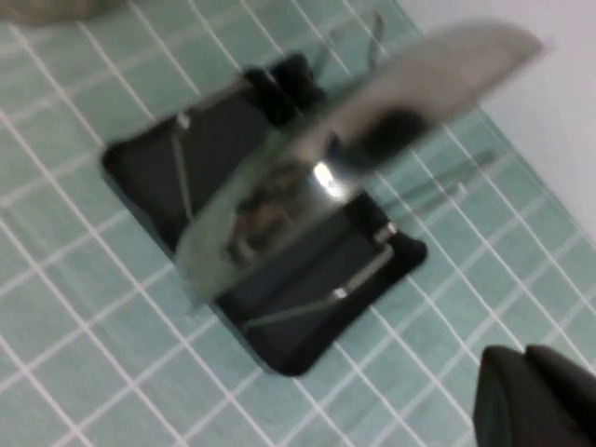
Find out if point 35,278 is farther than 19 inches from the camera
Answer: No.
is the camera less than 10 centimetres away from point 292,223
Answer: No.
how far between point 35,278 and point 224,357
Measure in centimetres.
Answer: 12.7 centimetres.
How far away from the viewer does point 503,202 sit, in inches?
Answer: 19.2 inches.
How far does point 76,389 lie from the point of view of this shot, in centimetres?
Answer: 33.8 centimetres.
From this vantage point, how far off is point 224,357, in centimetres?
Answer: 37.3 centimetres.
